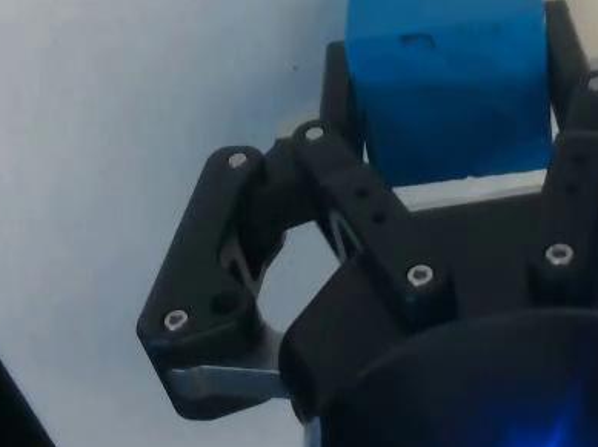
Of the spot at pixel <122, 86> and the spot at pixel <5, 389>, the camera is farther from the spot at pixel <5, 389>.
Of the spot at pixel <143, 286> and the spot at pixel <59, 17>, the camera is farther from the spot at pixel <143, 286>.
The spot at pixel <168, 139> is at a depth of thirty-two centimetres.
